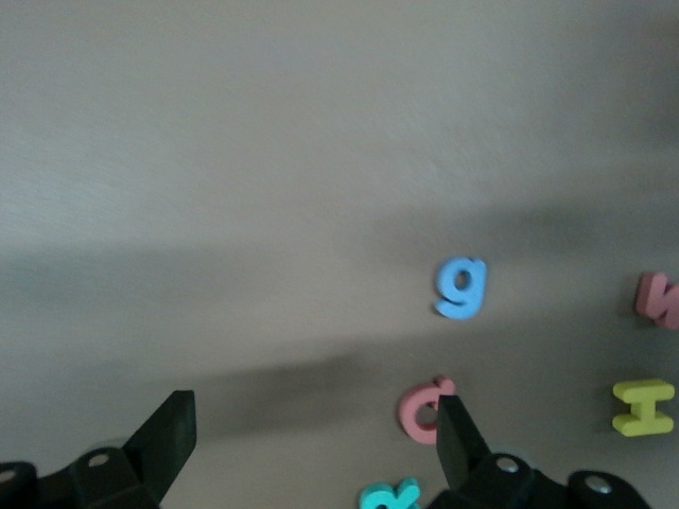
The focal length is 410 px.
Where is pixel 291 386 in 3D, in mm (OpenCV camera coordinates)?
(-28, 70, 225)

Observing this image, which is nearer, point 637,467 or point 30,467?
point 30,467

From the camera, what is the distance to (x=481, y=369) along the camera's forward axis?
23.5cm

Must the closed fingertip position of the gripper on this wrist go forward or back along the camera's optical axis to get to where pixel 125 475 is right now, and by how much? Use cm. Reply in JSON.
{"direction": "back", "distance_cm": 6.7}

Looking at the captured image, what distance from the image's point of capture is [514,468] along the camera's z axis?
10.2cm

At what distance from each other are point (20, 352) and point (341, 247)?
0.572 ft

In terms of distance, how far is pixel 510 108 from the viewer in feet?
0.723

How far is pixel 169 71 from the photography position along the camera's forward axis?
0.665 feet

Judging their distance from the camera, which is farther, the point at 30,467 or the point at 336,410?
the point at 336,410

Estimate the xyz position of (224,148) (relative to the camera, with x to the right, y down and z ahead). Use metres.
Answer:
(-0.060, -0.056, 0.209)

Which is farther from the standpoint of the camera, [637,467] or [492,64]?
[637,467]

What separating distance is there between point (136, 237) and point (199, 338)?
62 millimetres

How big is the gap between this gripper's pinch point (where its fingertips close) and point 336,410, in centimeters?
6.9

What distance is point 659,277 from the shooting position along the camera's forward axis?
0.757 feet

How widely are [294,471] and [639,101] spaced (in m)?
0.282

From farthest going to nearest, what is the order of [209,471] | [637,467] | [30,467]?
[637,467]
[209,471]
[30,467]

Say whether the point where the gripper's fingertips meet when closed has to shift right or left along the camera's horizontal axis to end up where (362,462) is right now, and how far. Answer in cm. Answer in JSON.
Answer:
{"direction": "right", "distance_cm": 2.1}

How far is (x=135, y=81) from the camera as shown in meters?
0.202

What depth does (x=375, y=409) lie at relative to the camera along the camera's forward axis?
23.1 cm

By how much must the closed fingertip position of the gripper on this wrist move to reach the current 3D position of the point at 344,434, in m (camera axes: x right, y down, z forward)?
(0.011, 0.037, 0.067)

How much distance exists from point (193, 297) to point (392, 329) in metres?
0.108

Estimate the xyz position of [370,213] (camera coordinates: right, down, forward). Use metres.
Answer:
(0.015, -0.024, 0.220)

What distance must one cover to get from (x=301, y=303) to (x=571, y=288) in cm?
15.4

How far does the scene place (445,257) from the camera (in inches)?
8.89

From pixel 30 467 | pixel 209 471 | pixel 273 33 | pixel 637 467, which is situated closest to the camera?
pixel 30 467

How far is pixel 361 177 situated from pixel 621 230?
0.502 feet

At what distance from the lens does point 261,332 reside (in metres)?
0.221
